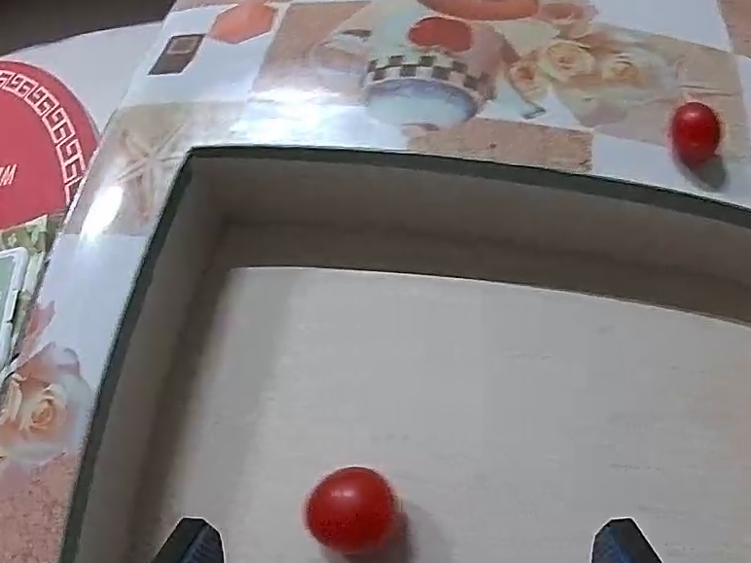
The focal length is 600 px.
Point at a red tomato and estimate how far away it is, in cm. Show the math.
Position in the image: (349, 512)
Opposite edges: (304, 510), (396, 510)
Span in the image = 396 - 304 = 92 px
Actual span ≈ 2.3 cm
Depth = focal length * actual span / span in the image = 600 * 2.3 / 92 = 15.0 cm
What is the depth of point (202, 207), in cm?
17.8
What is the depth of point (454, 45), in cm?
21.5
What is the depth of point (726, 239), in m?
0.159
